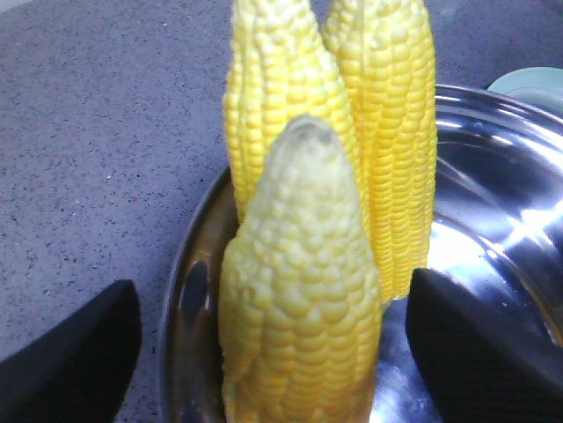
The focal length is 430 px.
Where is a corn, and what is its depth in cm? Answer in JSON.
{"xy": [300, 301], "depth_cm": 9.5}
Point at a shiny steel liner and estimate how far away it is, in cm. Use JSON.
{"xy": [497, 228], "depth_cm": 25.6}
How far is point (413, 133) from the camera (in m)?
0.16
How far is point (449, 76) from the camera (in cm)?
43.1
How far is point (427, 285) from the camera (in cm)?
10.7
